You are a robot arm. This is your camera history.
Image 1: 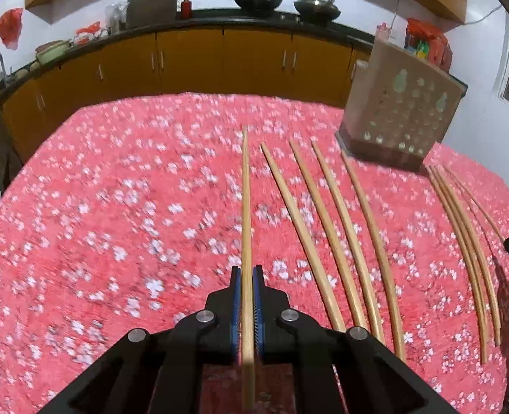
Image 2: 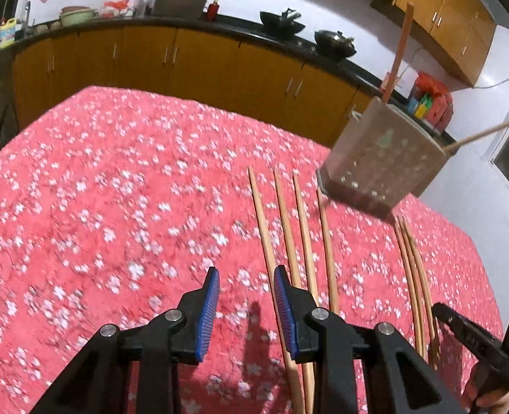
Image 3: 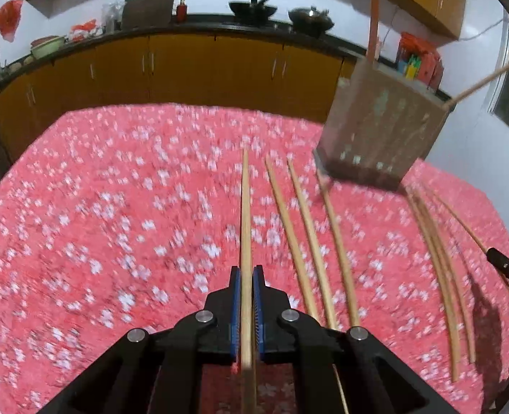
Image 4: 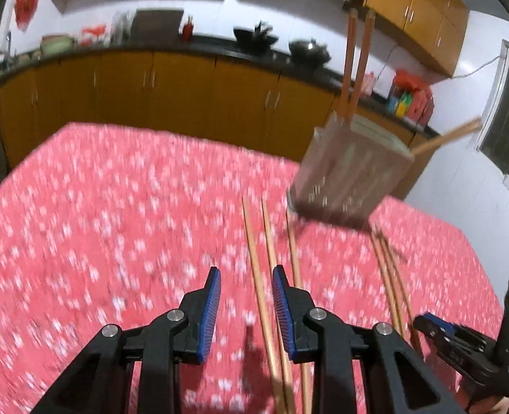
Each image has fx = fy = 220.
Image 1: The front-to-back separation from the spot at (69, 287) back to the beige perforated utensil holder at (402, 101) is 6.9 centimetres.
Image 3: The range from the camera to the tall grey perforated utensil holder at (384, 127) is 19.9 centimetres.
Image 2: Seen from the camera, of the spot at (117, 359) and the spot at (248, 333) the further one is the spot at (248, 333).
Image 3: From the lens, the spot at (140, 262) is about 14.0 centimetres away.
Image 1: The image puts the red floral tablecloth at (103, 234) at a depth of 14.0 centimetres.
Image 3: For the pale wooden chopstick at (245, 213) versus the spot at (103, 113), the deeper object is the spot at (103, 113).
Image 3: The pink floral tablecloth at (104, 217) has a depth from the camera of 15.9 centimetres.
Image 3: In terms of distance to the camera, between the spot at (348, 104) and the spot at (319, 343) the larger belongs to the spot at (348, 104).
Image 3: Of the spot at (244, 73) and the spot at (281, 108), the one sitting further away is the spot at (281, 108).
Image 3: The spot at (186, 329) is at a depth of 6.5 centimetres.
